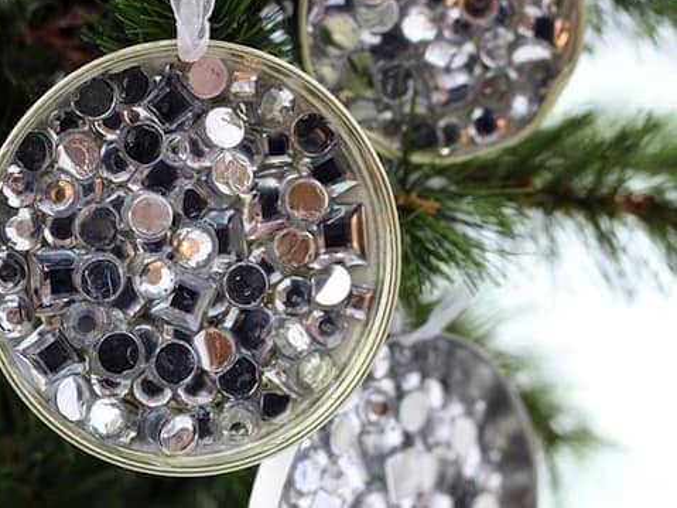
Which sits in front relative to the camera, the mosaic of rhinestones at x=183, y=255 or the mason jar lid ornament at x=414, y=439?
The mosaic of rhinestones.

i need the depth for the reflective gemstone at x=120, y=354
About 30.1 centimeters.

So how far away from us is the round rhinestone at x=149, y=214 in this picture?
29.8 centimeters from the camera.

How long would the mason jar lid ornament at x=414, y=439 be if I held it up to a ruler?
Roughly 5.8 centimeters at its longest.

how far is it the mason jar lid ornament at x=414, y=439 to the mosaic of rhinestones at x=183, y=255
Just about 9.0 centimeters.

